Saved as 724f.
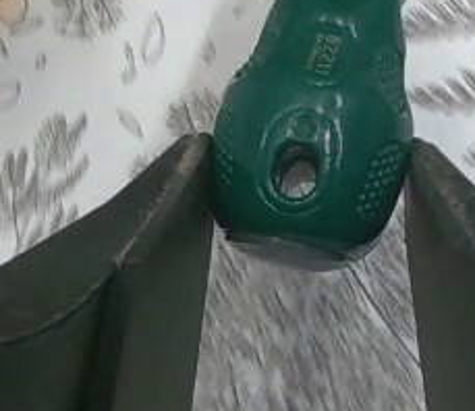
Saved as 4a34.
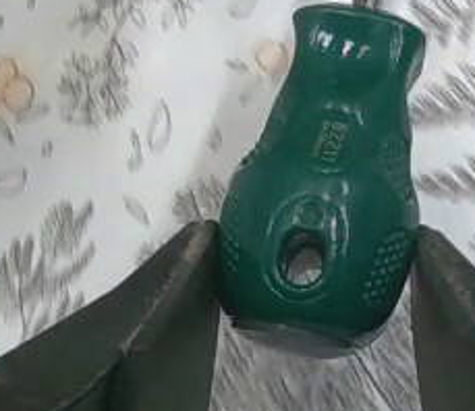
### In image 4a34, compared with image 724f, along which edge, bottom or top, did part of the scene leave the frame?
bottom

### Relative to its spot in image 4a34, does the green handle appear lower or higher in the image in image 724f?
higher

